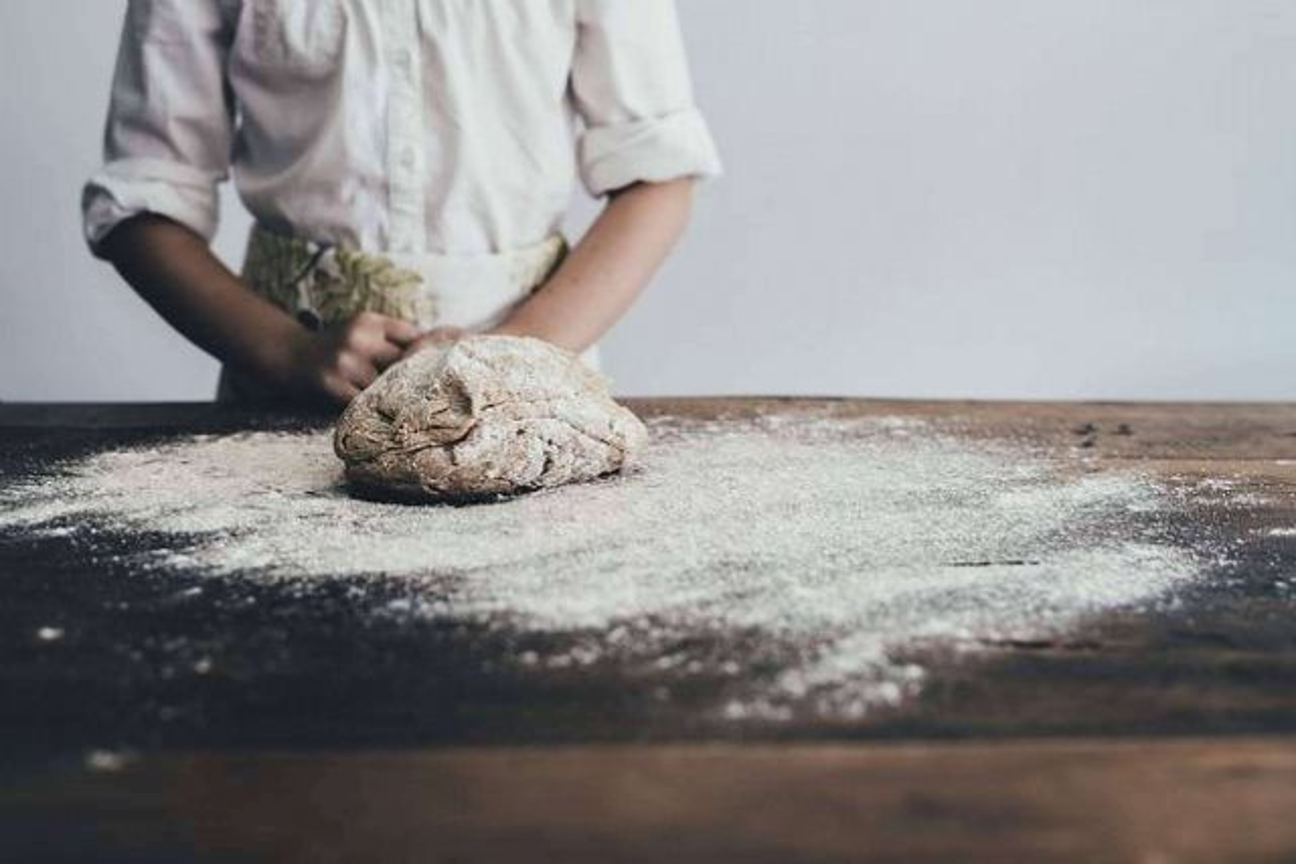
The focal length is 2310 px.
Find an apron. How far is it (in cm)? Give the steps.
Pixel: (387, 290)
Edges: (254, 290), (561, 262)
Apparent size = sqrt((561 - 254)^2 + (290 - 262)^2) = 308 px
Real size ≈ 28.2 cm
Distance = focal length * real size / apparent size = 2310 * 28.2 / 308 = 211.5 cm
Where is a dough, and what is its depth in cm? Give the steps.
Pixel: (484, 421)
Edges: (335, 438), (630, 413)
Apparent size = sqrt((630 - 335)^2 + (438 - 413)^2) = 296 px
Real size ≈ 21.4 cm
Distance = focal length * real size / apparent size = 2310 * 21.4 / 296 = 167.0 cm
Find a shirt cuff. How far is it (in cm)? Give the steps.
Pixel: (649, 152)
Edges: (580, 160), (713, 142)
Apparent size = sqrt((713 - 580)^2 + (160 - 142)^2) = 134 px
Real size ≈ 12.7 cm
Distance = focal length * real size / apparent size = 2310 * 12.7 / 134 = 218.9 cm
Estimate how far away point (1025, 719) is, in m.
1.279
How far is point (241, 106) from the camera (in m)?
2.155
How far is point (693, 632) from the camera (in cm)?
137.7
